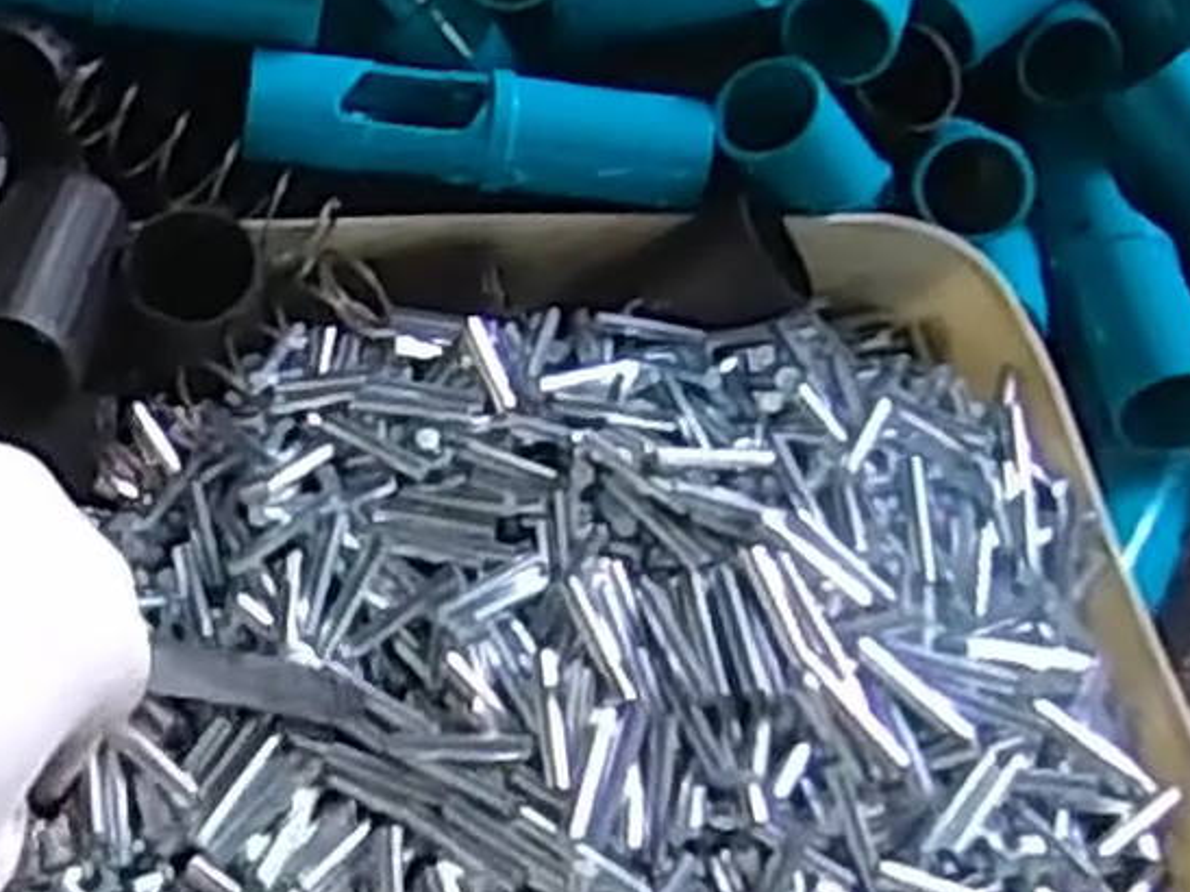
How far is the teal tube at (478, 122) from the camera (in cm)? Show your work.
Endpoints: (246, 98), (716, 158)
Real size ≈ 12.3 cm
Apparent size = √((716 − 246)² + (158 − 98)²) = 474 px
Focal length ≈ 1670 px
Depth = focal length × real size / apparent size = 1670 × 12.3 / 474 = 43.3 cm
